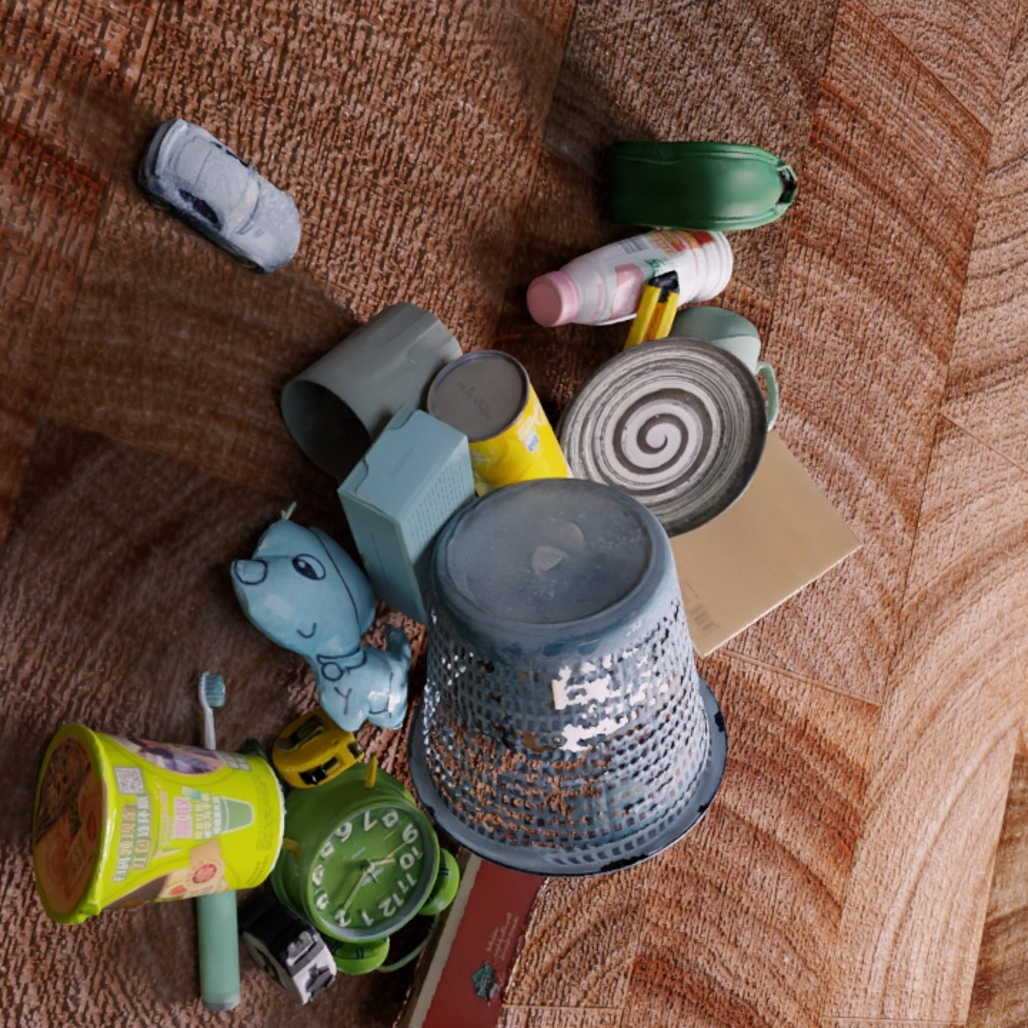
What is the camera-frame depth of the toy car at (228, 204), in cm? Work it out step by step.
Edges: (148, 144), (298, 246)
Real span across the line of sight ≈ 11.5 cm
Apparent span = √((298 - 148)² + (246 - 144)²) = 181 px
Focal length ≈ 1310 px
Distance = focal length × real span / apparent span = 1310 × 11.5 / 181 = 83.2 cm
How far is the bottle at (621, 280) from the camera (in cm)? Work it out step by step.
Edges: (526, 305), (732, 251)
Real span across the line of sight ≈ 17.1 cm
Apparent span = √((732 - 526)² + (305 - 251)²) = 213 px
Distance = focal length × real span / apparent span = 1310 × 17.1 / 213 = 105.2 cm
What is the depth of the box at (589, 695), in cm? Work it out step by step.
Edges: (505, 700), (694, 661)
Real span across the line of sight ≈ 15.6 cm
Apparent span = √((694 - 505)² + (700 - 661)²) = 193 px
Distance = focal length × real span / apparent span = 1310 × 15.6 / 193 = 105.9 cm
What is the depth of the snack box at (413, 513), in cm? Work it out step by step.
Edges: (446, 424), (380, 599)
Real span across the line of sight ≈ 12.5 cm
Apparent span = √((446 - 380)² + (599 - 424)²) = 187 px
Distance = focal length × real span / apparent span = 1310 × 12.5 / 187 = 87.6 cm
